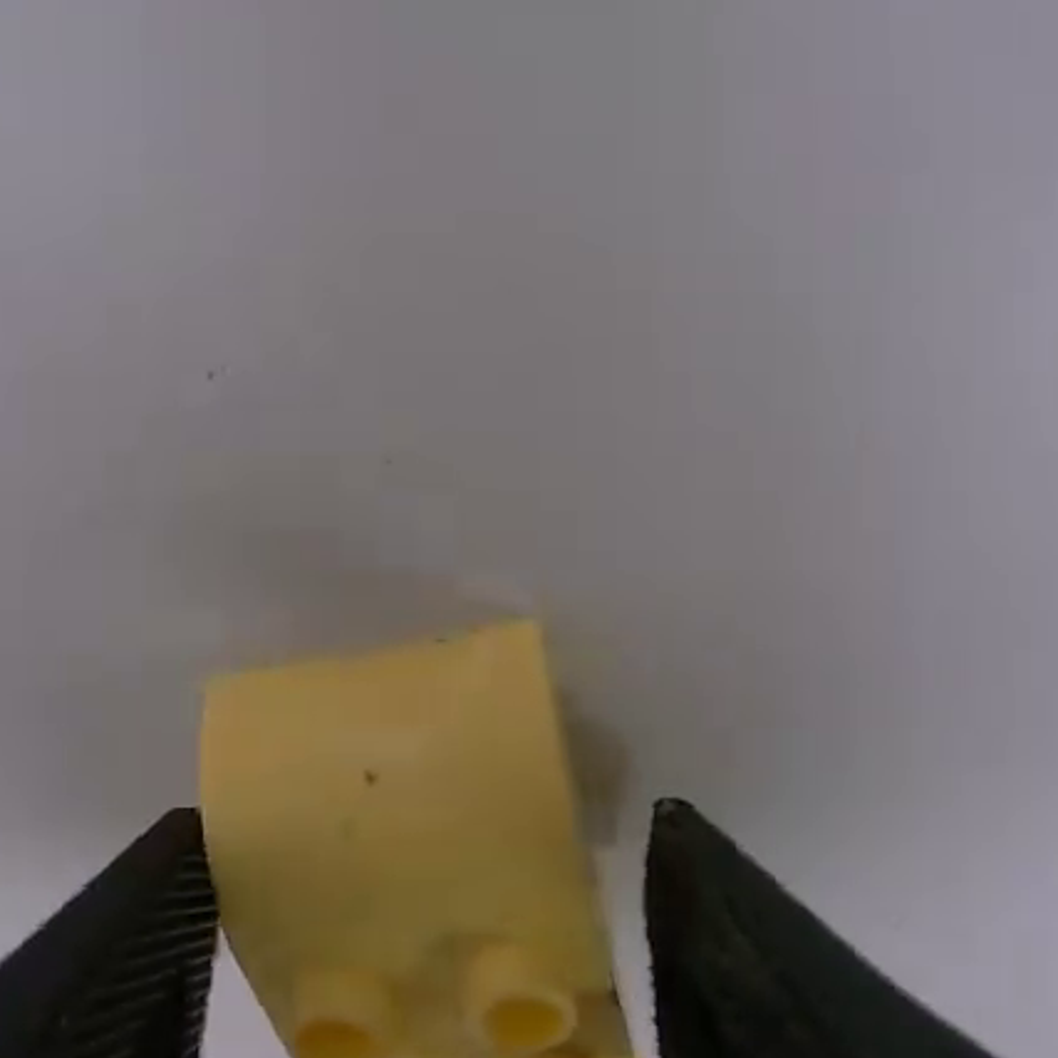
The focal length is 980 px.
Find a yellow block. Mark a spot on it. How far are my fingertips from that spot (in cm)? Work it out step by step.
Where the fingertips would meet: at (428, 858), depth ≈ 9.5 cm
Yellow block: at (400, 861), depth ≈ 8.0 cm
Forward = object depth - fingertip depth = 8.0 - 9.5 = -1.5 cm
Right of the fingertips ≈ -0.2 cm
Down from the fingertips ≈ -0.5 cm
Total distance = √(forward² + right² + down²) = √((-1.5)² + (-0.2)² + (-0.5)²) = 1.6 cm
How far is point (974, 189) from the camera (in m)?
0.071
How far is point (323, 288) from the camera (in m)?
0.076
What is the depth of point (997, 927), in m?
0.107
